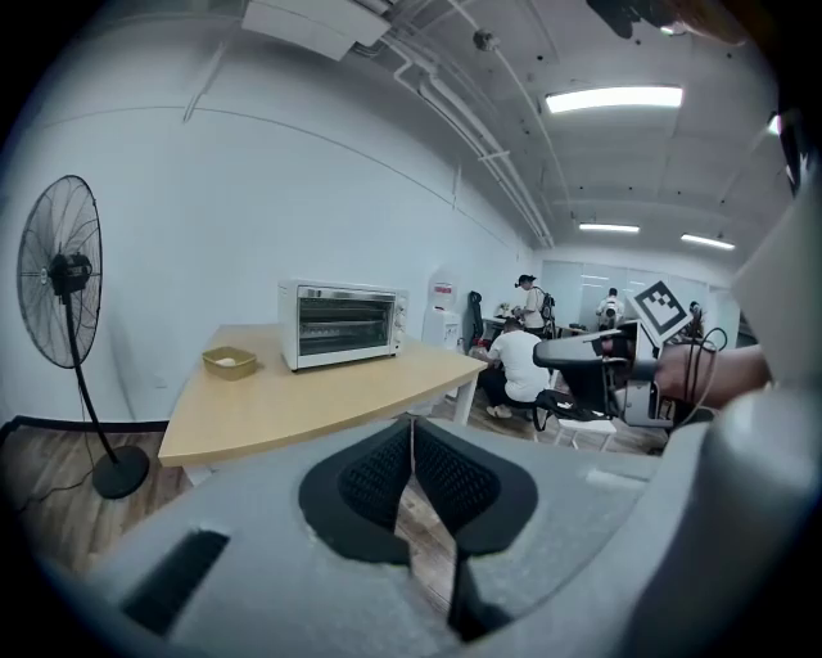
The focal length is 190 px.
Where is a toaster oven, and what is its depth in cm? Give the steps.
Position in the image: (342, 324)
Edge pixels: (336, 364), (343, 284)
Apparent size = sqrt((343 - 336)**2 + (364 - 284)**2) = 80 px
Actual size ~ 24.7 cm
Distance from the camera = focal length * actual size / apparent size = 190 * 24.7 / 80 = 58.7 cm
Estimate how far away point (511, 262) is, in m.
3.543
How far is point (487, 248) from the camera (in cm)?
281.4
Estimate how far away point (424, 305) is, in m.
2.099
